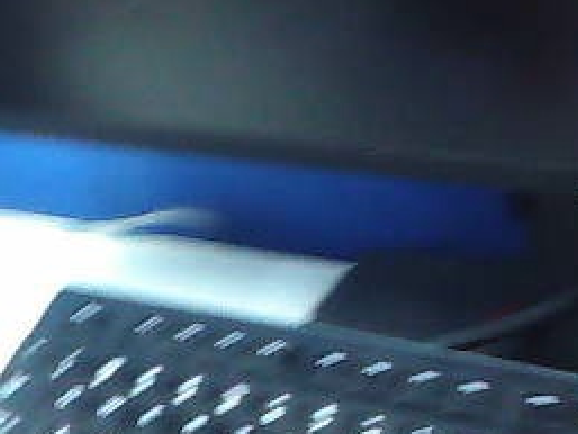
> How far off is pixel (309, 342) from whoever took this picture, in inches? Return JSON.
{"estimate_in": 16.9}
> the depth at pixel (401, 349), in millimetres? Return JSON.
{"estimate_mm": 422}
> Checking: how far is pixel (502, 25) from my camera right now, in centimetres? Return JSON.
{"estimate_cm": 31.0}
